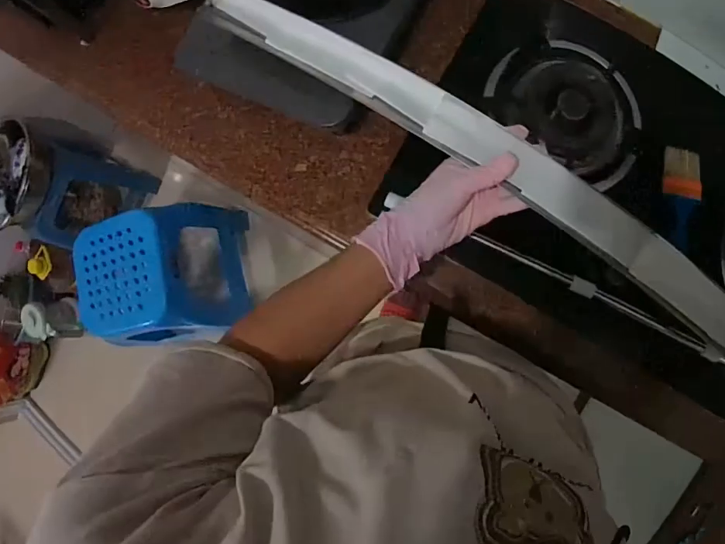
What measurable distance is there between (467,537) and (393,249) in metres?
0.30

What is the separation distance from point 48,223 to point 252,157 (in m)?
0.94

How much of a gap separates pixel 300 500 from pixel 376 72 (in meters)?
0.45

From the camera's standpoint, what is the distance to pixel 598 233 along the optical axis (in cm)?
45.2

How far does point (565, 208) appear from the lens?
459mm

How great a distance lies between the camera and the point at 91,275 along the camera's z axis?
3.386 feet

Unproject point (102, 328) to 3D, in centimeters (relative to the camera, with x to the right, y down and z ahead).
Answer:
(-64.2, 14.7, 105.4)

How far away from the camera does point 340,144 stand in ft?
2.08

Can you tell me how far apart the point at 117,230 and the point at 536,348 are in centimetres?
93.5

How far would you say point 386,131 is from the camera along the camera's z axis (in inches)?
24.45

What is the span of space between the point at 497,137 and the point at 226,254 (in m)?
0.98

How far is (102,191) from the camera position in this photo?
142.2 cm

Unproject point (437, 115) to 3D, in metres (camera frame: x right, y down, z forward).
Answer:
(0.080, -0.166, 0.486)

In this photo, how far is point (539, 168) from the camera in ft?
1.54

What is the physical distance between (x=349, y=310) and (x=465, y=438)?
20.0 centimetres

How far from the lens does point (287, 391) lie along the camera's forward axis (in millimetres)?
417

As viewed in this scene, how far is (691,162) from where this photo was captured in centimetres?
53.3

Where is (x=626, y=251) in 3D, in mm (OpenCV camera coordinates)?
(276, -18, 445)
